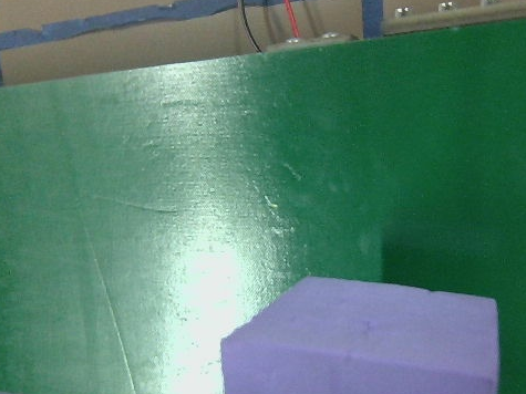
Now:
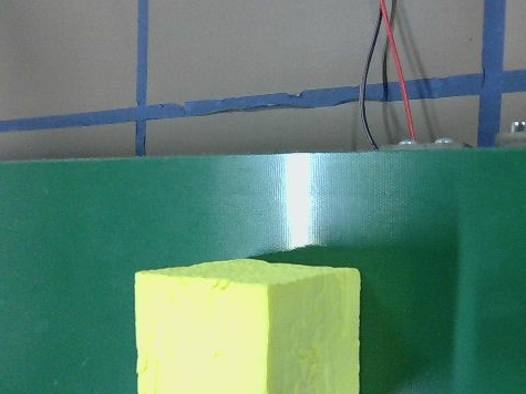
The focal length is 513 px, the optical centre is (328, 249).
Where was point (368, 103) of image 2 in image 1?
[247, 8]
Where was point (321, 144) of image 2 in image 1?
[203, 58]
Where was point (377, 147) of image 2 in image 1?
[263, 56]
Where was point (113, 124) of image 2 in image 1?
out of view
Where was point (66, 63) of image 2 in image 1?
out of view
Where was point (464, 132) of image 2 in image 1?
[349, 31]
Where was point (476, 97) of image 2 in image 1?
out of view
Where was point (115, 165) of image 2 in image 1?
out of view
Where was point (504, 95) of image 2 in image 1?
out of view
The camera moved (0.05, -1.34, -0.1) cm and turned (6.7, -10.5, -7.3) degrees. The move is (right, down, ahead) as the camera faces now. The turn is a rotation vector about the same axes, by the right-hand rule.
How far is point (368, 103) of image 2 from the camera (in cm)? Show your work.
Match in image 1: (247, 8)
Lens distortion: small
With the camera's turn undone = (247, 8) rotated by (-6.7, 10.5, 7.3) degrees = (369, 77)
Parallax in y = 77 - 103 = -26 px
Pixels from centre = 77 - 249 = -172 px
Depth = (focal length * move down - pixels from centre * move ahead) / parallax = (513 * (-1.34) - (-172) * (-0.1)) / (-26) = (-687.42 - 17.2) / (-26) = -704.62 / (-26) = 27.1 cm
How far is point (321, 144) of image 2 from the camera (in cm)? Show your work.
Match in image 1: (203, 58)
Lens distortion: small
With the camera's turn undone = (203, 58) rotated by (-6.7, 10.5, 7.3) degrees = (322, 120)
Parallax in y = 120 - 144 = -24 px
Pixels from centre = 120 - 249 = -129 px
Depth = (focal length * move down - pixels from centre * move ahead) / parallax = (513 * (-1.34) - (-129) * (-0.1)) / (-24) = (-687.42 - 12.9) / (-24) = -700.32 / (-24) = 29.2 cm
